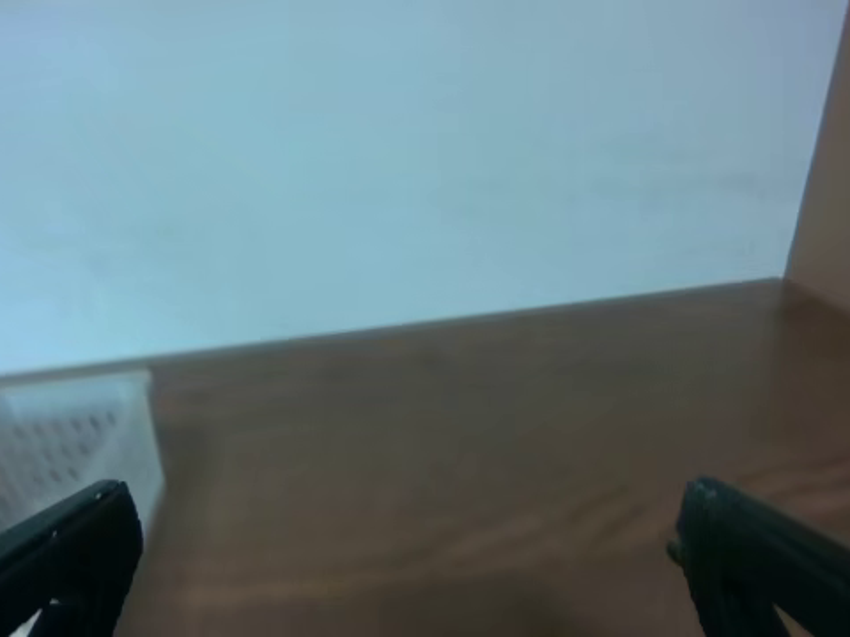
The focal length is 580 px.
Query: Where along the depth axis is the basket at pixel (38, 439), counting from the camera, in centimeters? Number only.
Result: 41.5
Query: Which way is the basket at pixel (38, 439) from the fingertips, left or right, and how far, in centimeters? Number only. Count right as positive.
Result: -26.3
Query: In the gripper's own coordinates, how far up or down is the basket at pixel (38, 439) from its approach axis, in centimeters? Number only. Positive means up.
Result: -18.3
